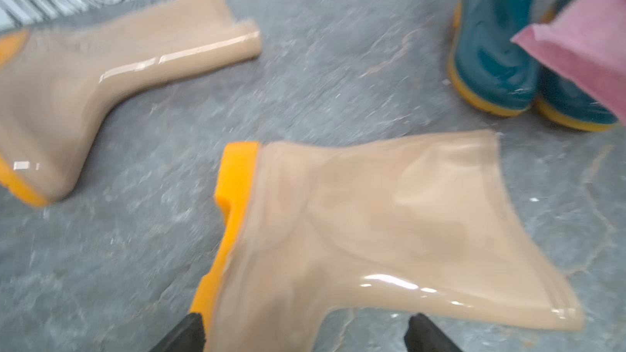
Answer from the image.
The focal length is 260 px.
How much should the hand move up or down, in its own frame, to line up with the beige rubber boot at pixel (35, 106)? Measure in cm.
3.5 centimeters up.

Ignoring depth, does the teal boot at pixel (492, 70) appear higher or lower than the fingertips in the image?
Higher.

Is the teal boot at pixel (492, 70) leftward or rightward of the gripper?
Right.

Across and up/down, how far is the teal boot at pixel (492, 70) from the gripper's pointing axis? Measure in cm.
20.9 centimeters right, then 5.5 centimeters up.

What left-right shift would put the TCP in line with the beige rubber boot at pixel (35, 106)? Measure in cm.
24.6 centimeters left.

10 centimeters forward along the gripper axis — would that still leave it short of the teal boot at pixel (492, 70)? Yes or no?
Yes.

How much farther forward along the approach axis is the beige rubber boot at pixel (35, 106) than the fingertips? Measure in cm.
17.4 centimeters.

